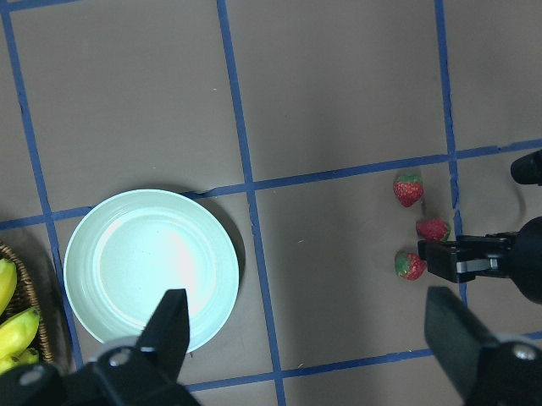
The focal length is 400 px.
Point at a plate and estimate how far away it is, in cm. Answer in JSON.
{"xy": [146, 243], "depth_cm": 44.6}
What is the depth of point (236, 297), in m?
0.463
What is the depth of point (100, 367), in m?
0.096
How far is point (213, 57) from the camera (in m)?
0.430
